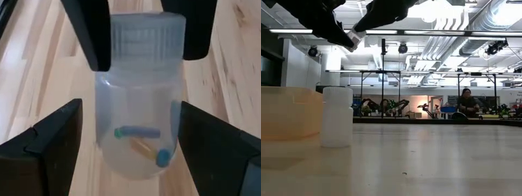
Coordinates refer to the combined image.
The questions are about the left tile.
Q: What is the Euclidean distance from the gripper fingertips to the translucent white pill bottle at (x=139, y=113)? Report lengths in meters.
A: About 0.034 m from the translucent white pill bottle at (x=139, y=113).
